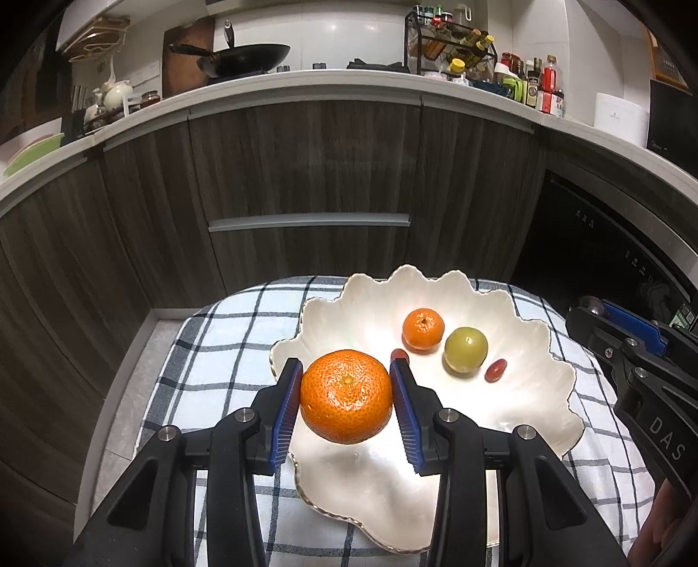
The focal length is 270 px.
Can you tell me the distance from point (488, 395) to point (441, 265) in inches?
25.26

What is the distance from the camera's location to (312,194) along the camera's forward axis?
66.6 centimetres

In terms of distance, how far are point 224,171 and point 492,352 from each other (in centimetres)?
70.9

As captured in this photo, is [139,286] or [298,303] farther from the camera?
[139,286]

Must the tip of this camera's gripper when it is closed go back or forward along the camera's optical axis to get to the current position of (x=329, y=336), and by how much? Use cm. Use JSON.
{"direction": "forward", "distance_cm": 13.7}

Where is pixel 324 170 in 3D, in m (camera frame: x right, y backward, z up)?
(-0.055, -0.624, 0.320)

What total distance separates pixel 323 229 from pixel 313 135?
0.262 meters

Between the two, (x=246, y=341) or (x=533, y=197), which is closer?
(x=246, y=341)

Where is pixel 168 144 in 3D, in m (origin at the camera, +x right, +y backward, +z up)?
(-0.479, -0.518, 0.413)

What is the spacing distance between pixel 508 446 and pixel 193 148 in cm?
79.1

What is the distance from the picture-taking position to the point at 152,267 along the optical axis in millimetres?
771

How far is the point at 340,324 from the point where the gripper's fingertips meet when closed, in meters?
0.146

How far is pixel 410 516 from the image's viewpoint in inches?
5.88

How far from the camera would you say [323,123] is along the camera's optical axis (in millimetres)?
543

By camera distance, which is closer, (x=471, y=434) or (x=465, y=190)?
(x=471, y=434)

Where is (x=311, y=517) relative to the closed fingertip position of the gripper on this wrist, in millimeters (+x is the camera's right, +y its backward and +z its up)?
(-28, -31, -144)

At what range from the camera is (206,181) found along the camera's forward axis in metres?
0.612

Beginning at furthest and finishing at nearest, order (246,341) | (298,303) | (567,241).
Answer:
(567,241) → (298,303) → (246,341)

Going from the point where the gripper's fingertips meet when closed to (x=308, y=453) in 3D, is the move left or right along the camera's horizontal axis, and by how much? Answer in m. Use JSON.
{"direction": "left", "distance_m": 0.028}

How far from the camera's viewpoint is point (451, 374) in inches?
10.42

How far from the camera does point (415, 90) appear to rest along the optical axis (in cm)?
47.2

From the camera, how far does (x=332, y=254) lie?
2.578 ft

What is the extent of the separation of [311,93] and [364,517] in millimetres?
720

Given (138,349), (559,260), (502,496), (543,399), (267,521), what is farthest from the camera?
(138,349)

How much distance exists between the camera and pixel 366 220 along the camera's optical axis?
28.14 inches

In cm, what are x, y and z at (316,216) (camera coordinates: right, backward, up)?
(-8.2, -70.9, 21.9)

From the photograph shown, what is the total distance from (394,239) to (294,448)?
67.5cm
